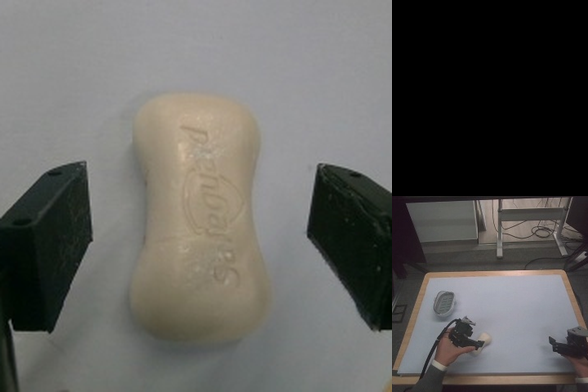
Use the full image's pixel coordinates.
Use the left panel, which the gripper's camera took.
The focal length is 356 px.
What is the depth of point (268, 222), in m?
0.158
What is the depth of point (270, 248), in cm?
15.6
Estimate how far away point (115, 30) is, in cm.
16.7
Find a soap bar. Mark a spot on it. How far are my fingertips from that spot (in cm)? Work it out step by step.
Where the fingertips would meet: pixel (193, 180), depth ≈ 10.8 cm
Soap bar: pixel (203, 221), depth ≈ 12.0 cm
Ahead = object depth - fingertip depth = 12.0 - 10.8 = 1.2 cm
Right of the fingertips ≈ 0.4 cm
Down from the fingertips ≈ 1.3 cm
Total distance = √(ahead² + right² + down²) = √(1.2² + 0.4² + 1.3²) = 1.8 cm
